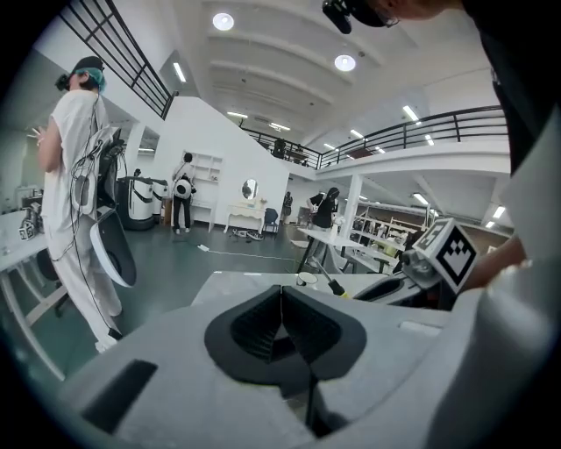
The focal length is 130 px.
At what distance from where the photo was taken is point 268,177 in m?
3.81

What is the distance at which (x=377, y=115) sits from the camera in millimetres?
3748

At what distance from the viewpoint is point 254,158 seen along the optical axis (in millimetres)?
3549

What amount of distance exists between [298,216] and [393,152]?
4.41 m

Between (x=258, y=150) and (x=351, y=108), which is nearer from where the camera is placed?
(x=258, y=150)

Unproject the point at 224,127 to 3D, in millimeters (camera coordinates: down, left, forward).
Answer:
(-2636, 1573, 3059)

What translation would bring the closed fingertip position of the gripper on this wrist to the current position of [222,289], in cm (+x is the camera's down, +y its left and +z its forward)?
(19.4, 22.4, 31.8)

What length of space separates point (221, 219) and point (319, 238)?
2.93m

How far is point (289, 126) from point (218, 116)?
4.03 meters

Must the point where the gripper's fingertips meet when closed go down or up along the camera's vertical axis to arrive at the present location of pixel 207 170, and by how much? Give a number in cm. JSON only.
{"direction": "up", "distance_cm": 142.6}

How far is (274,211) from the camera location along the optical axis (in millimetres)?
3947

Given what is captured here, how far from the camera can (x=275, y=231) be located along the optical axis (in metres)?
4.23

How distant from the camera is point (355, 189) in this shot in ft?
12.01

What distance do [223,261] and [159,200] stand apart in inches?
94.47

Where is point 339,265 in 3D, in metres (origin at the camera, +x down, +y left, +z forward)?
(0.478, -0.643, 1.351)

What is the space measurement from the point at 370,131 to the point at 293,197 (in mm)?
4831

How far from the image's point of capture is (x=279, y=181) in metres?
3.97

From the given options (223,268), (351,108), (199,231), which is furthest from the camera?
(351,108)

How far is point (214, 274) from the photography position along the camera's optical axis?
0.49m

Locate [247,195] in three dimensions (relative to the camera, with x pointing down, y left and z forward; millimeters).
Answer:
(-770, 961, 3662)

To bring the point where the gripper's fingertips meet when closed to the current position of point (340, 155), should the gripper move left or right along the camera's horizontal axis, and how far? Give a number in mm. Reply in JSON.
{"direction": "right", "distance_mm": 2268}

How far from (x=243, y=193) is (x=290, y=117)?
5.07 meters

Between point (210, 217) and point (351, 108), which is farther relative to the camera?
point (351, 108)

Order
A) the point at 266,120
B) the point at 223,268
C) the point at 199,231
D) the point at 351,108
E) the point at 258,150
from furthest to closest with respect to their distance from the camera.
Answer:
the point at 266,120 > the point at 351,108 > the point at 258,150 > the point at 199,231 > the point at 223,268

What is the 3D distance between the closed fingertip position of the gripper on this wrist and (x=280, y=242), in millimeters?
3547

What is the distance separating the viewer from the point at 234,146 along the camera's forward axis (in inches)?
128.54

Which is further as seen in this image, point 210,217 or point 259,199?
point 259,199
